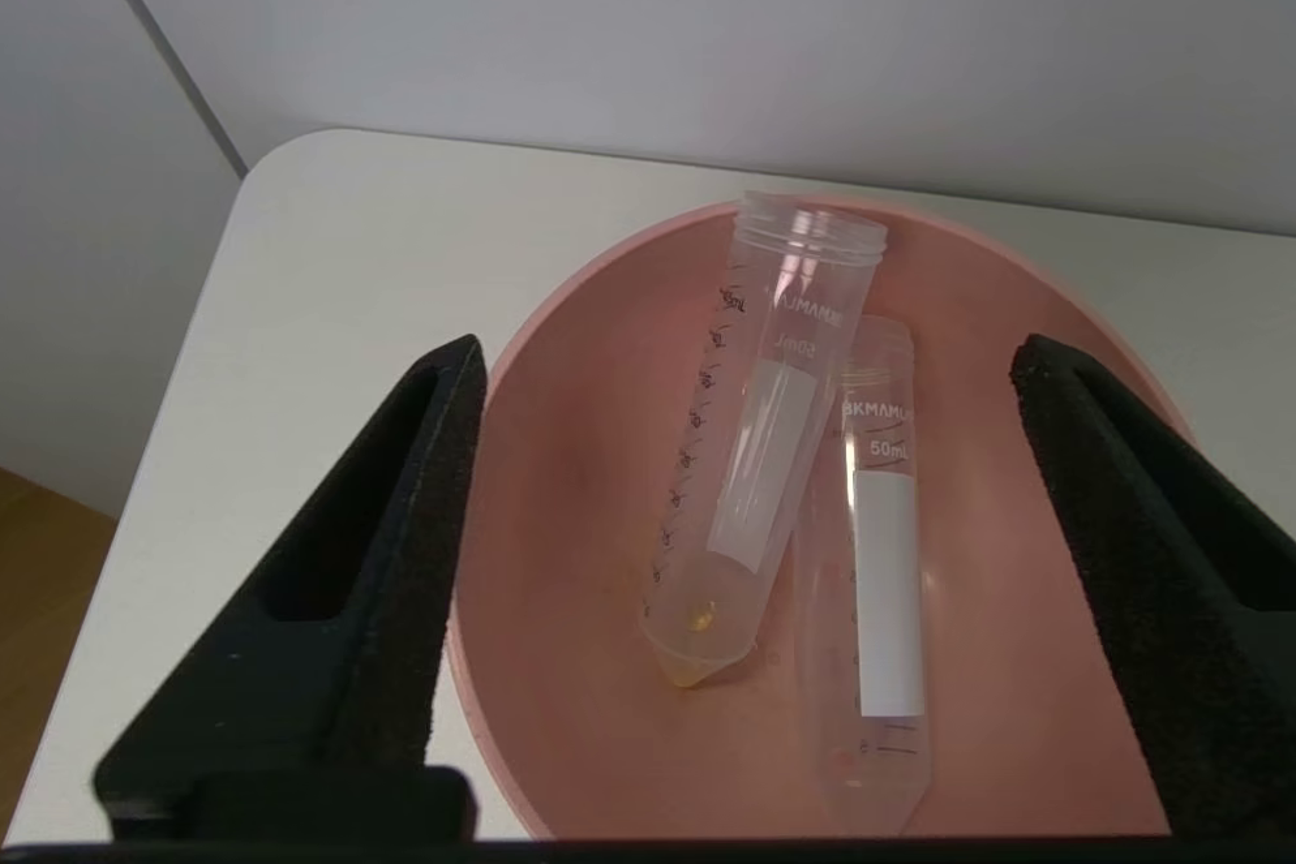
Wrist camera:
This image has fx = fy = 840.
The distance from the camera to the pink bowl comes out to 17.9 cm.
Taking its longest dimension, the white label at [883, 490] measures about 5.1 cm.
